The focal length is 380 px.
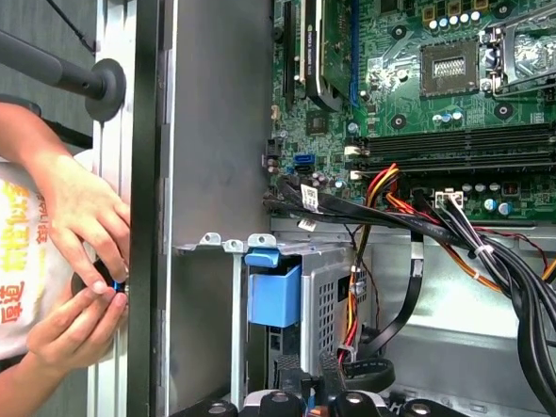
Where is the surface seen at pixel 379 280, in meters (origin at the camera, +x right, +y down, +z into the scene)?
(0.088, 0.063, 0.321)

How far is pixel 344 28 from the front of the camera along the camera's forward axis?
29.6cm

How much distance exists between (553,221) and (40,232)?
26.76 inches

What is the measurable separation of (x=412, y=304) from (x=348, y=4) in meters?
0.241

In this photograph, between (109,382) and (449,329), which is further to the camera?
(109,382)

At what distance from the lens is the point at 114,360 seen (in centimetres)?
48.0

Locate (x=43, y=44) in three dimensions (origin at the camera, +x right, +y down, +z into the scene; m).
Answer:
(-1.289, -0.903, 2.074)

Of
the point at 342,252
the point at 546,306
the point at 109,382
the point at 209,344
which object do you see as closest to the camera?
the point at 546,306

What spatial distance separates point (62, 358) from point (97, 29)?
0.427 metres

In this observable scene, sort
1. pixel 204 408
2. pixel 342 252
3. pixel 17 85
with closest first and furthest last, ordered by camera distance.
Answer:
pixel 204 408 < pixel 342 252 < pixel 17 85

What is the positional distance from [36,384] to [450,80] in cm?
60.6

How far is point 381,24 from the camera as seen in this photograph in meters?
0.314

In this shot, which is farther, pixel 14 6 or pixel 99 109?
pixel 14 6

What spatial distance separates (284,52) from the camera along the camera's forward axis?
34.8cm

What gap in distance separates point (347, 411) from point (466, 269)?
20.8 centimetres

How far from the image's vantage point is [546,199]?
0.254 meters

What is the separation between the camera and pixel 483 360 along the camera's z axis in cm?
28.2

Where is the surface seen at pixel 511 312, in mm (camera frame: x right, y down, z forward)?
(176, 79, 275)

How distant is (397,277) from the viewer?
31.5 cm

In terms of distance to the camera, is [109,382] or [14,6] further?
[14,6]

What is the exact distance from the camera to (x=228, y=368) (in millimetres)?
296

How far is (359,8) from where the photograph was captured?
0.323 metres

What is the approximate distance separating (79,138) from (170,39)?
0.931 m
